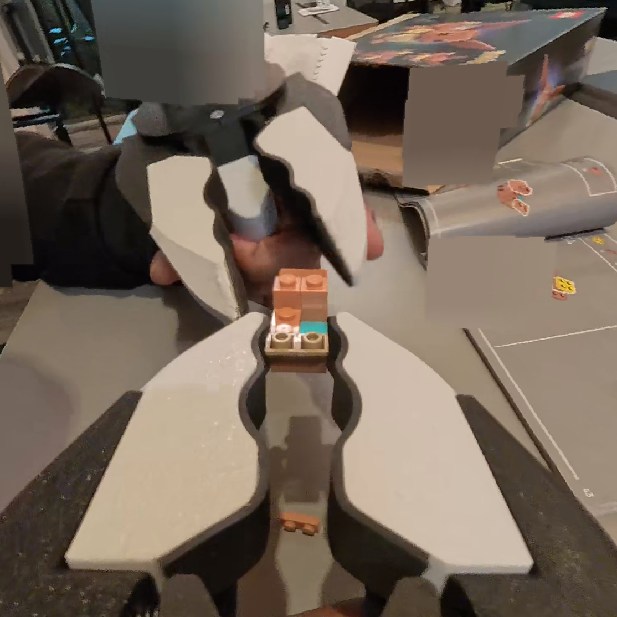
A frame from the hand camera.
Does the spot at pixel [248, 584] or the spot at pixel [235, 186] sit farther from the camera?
Looks like the spot at pixel [235, 186].
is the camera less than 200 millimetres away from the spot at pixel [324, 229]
yep
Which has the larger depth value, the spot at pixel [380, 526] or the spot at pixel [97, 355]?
My answer is the spot at pixel [97, 355].
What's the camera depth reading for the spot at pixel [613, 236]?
Its depth is about 315 millimetres.
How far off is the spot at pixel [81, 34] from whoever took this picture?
The depth is 2334 millimetres.
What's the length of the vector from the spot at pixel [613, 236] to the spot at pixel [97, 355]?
Just about 354 millimetres.
